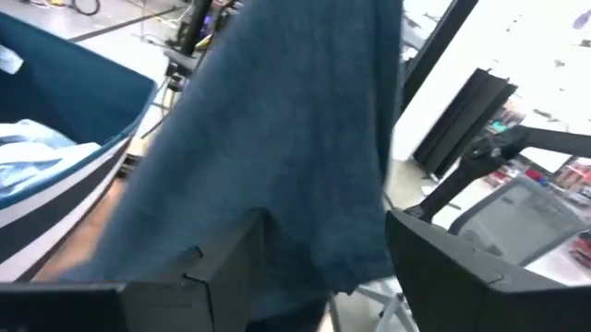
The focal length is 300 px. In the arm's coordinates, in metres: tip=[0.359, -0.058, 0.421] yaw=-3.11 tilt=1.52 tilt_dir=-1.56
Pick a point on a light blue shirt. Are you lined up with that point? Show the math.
Light blue shirt: pixel (28, 152)
Going straight down, the gripper lands at: (325, 221)
Error right in the picture ~ -0.283 m
Error up in the picture ~ 0.252 m
Picture right, in the arm's axes = (cos(yaw), sin(yaw)) = (cos(-3.11), sin(-3.11)) = (-1.000, -0.032)
Picture up, in the arm's axes = (-sin(yaw), cos(yaw)) = (0.032, -1.000)
Move = error right * picture right + error up * picture up = -0.283 * (-1.000, -0.032) + 0.252 * (0.032, -1.000) = (0.291, -0.243) m
Target = tip + move = (0.359, -0.058) + (0.291, -0.243) = (0.650, -0.301) m
Length of the move = sqrt(0.291**2 + (-0.243)**2) = 0.379 m
Lined up (within 0.02 m)? 0.379 >= 0.02, so no
